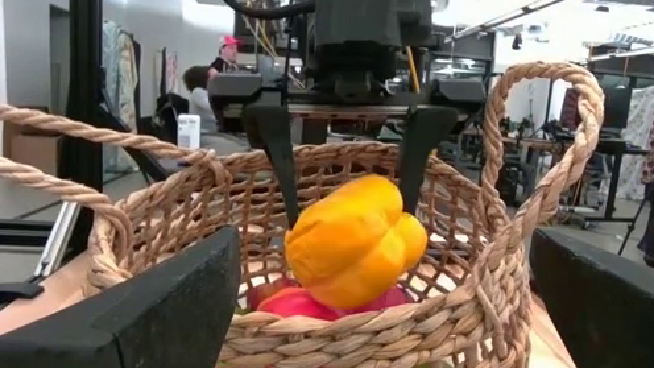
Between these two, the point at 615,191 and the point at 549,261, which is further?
the point at 615,191

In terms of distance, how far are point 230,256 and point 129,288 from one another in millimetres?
26

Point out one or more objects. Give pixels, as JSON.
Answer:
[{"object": "yellow bell pepper", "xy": [356, 243]}]

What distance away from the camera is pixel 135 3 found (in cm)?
548.2

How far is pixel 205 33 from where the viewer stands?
5547 mm

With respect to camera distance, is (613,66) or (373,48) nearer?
(373,48)

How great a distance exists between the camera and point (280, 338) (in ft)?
0.510

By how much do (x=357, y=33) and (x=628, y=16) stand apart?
657.7 centimetres

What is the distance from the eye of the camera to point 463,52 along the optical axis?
5.588 meters

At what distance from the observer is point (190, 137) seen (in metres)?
3.465

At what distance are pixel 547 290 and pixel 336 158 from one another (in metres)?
0.280

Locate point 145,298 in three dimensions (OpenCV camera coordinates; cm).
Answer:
(-2.9, 1.8, 7.1)

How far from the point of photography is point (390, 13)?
9.01 inches

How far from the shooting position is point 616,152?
14.041ft

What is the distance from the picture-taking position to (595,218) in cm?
437.7

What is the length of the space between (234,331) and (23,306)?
0.524 metres

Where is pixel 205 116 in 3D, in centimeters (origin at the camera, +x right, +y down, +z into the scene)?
(-110.0, -61.3, 394.0)

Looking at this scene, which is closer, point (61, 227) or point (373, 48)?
point (373, 48)
